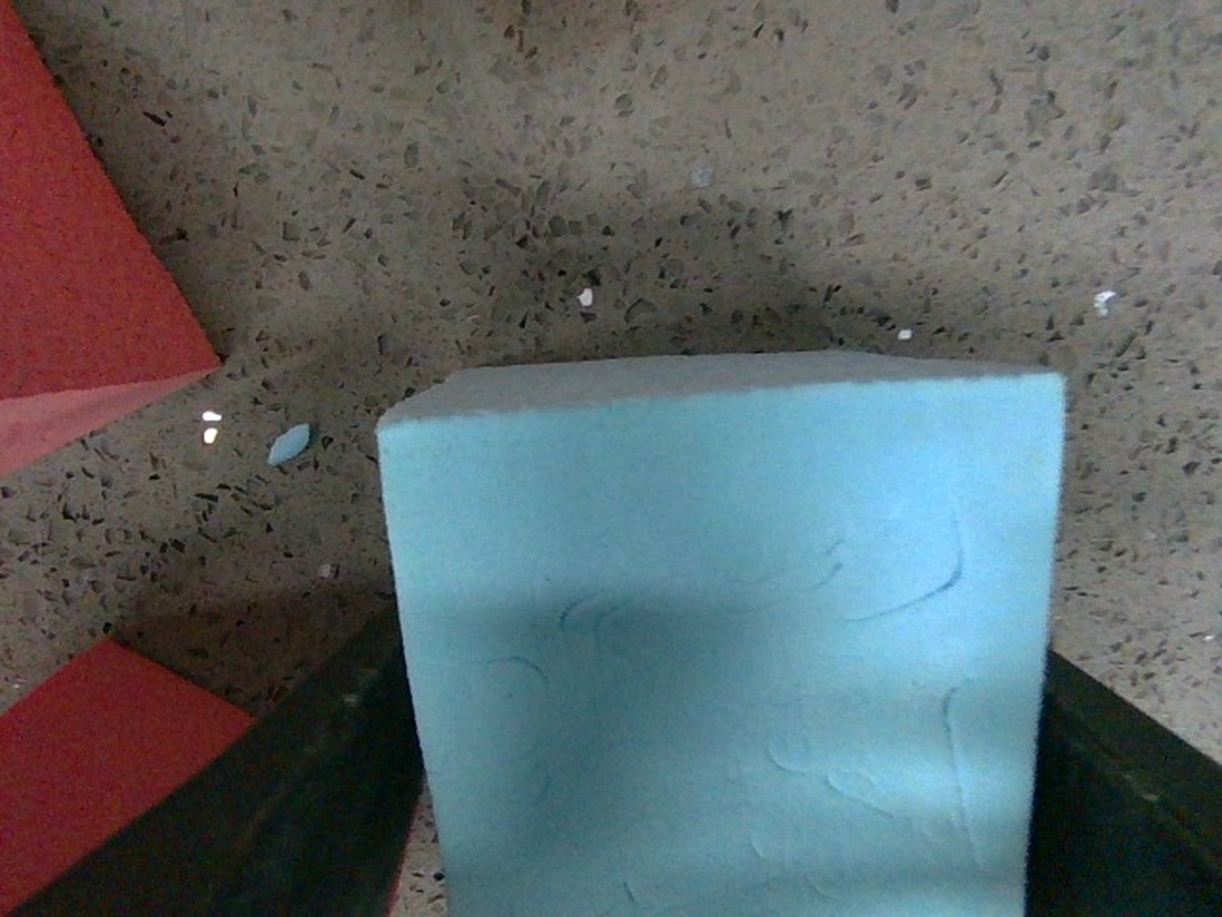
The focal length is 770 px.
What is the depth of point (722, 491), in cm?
6.4
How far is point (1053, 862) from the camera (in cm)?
7.8
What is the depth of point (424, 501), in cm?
6.2
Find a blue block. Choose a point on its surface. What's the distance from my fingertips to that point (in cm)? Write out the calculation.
Where the fingertips would meet: at (686, 608), depth: about 10.2 cm
Blue block: at (722, 600), depth: about 6.6 cm
Forward = object depth - fingertip depth = 6.6 - 10.2 = -3.6 cm
Right of the fingertips: about -0.1 cm
Down from the fingertips: about -0.7 cm
Total distance = sqrt(forward^2 + right^2 + down^2) = sqrt((-3.6)^2 + (-0.1)^2 + (-0.7)^2) = 3.7 cm
